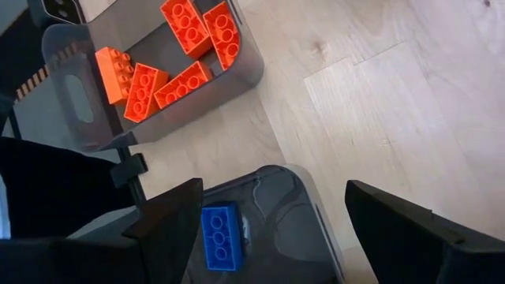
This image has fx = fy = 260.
If the small blue block at column 219, row 222 is pushed straight away from the orange block at column 114, row 66, which way does the small blue block at column 219, row 222 slide in the image, left or right? Return JSON. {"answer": "right"}
Would sliding the small blue block at column 219, row 222 a little leftward in the image bring it nearer to the orange block at column 114, row 66? Return JSON. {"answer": "yes"}
